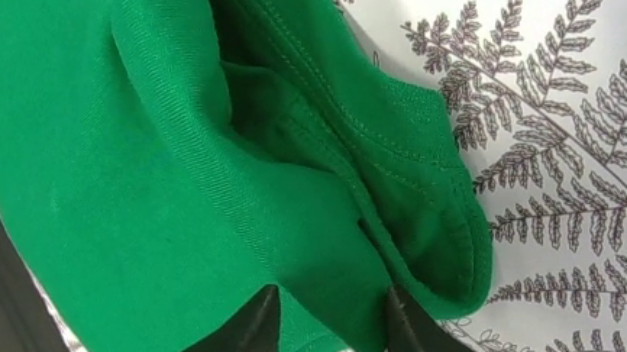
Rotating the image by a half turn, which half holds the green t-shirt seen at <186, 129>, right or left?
right
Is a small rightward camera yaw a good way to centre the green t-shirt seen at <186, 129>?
no
